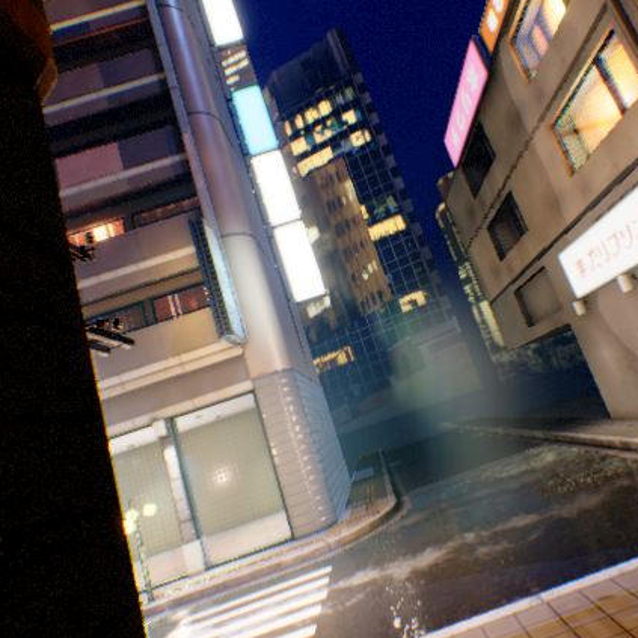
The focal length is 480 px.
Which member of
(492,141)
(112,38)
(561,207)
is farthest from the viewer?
(112,38)

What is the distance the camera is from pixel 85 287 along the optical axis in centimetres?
1514

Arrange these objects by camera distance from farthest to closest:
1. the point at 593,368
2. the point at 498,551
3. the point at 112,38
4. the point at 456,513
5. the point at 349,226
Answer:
the point at 349,226 → the point at 112,38 → the point at 593,368 → the point at 456,513 → the point at 498,551

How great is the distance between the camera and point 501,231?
20154mm

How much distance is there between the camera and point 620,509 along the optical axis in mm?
7498

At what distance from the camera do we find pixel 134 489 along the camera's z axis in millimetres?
21445

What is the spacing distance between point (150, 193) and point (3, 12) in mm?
15514

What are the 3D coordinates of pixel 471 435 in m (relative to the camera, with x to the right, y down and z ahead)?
(8.37, 6.29, 25.93)

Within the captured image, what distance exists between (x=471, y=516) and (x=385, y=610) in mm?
3903

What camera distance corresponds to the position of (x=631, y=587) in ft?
15.5

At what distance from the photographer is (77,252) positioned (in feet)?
17.6

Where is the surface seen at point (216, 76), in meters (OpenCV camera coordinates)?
(-4.40, -10.62, 21.12)

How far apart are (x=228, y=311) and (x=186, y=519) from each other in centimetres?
588

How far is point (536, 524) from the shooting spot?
8.26 meters

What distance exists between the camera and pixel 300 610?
836 centimetres

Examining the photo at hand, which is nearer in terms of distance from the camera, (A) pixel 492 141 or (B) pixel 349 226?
(A) pixel 492 141

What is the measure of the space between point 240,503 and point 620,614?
1822 centimetres

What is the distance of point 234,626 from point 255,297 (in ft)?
27.9

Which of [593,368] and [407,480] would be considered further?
[407,480]

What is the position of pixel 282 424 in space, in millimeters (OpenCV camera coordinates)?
(-963, 2948, 13856)

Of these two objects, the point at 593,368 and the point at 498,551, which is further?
the point at 593,368

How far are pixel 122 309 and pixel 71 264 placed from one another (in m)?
14.9

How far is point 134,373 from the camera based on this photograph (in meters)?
14.4
